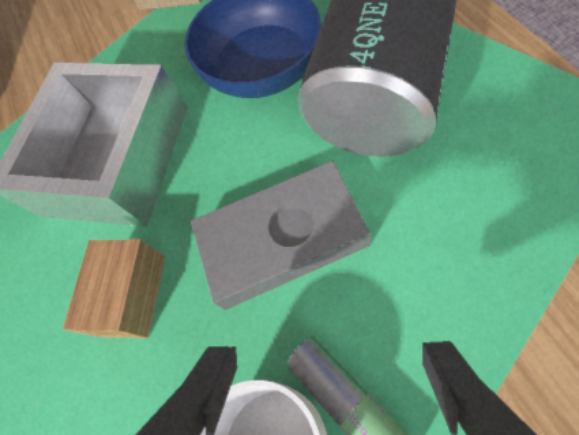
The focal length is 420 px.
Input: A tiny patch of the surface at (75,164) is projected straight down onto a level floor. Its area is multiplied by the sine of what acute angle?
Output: Roughly 90 deg
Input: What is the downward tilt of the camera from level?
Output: Roughly 65 deg
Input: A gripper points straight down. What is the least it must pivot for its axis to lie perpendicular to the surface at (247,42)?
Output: Roughly 0 deg
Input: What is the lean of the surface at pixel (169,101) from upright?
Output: Roughly 0 deg
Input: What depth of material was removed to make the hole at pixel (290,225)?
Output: Roughly 0.6 cm
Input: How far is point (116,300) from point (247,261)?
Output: Roughly 6.4 cm
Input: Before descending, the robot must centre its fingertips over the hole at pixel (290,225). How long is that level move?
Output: Roughly 6.9 cm
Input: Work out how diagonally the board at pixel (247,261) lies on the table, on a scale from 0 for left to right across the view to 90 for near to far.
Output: Roughly 21 deg
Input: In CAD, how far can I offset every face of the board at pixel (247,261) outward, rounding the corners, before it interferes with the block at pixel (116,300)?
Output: Roughly 2.4 cm
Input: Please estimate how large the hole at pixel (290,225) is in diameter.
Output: Roughly 2.4 cm
